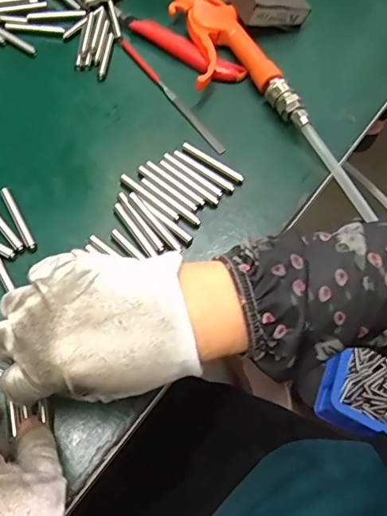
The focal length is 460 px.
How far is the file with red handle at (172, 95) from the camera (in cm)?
41.9
